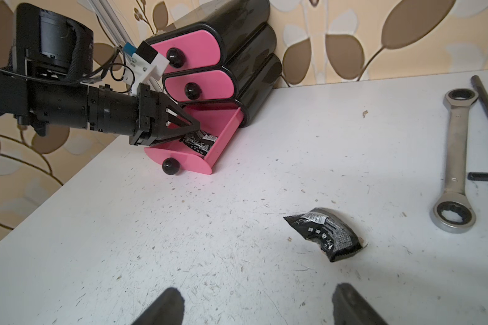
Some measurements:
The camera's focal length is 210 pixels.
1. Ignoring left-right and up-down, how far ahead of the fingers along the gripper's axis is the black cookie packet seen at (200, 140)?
33.5 centimetres
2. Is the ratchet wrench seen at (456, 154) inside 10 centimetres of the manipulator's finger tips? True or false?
False
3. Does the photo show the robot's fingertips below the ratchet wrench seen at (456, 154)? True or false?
True
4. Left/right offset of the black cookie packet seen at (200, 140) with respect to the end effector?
10.8 centimetres left
